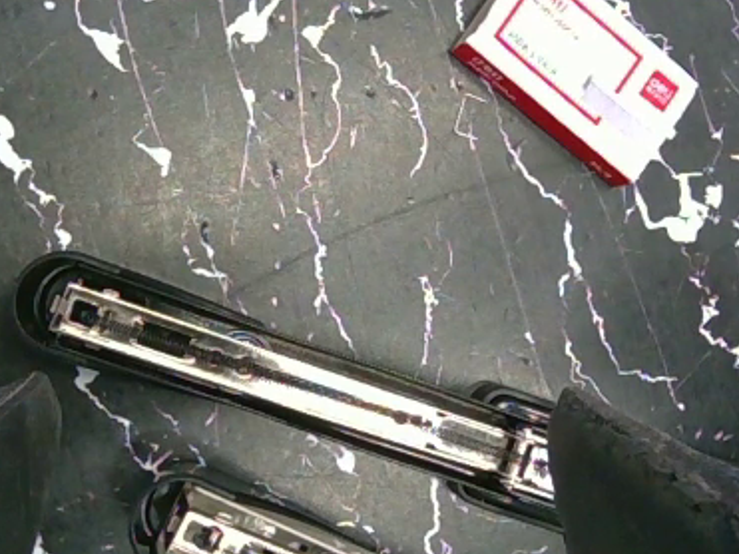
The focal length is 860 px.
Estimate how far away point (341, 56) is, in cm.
25.4
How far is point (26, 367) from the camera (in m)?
0.241
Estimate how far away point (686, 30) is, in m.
0.276
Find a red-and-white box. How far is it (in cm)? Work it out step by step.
Location: (550, 44)
Endpoints: (535, 120), (622, 16)
Size in pixels = sqrt((622 - 535)^2 + (120 - 16)^2) = 136 px
Actual size: about 4.1 cm
Distance = focal length * actual size / size in pixels = 860 * 4.1 / 136 = 25.9 cm
